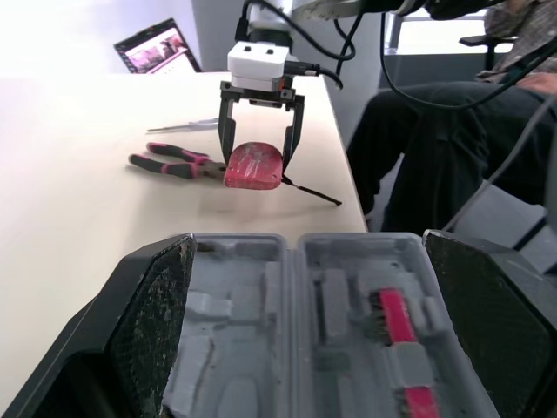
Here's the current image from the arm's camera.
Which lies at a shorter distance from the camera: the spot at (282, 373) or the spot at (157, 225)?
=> The spot at (282, 373).
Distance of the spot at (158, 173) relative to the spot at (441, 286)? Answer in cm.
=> Approximately 38 centimetres.
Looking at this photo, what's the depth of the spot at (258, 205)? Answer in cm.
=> Approximately 37 centimetres.
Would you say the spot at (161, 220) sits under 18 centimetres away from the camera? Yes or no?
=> No.
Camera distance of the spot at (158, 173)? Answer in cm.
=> Approximately 42 centimetres.
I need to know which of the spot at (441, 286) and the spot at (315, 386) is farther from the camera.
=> The spot at (315, 386).
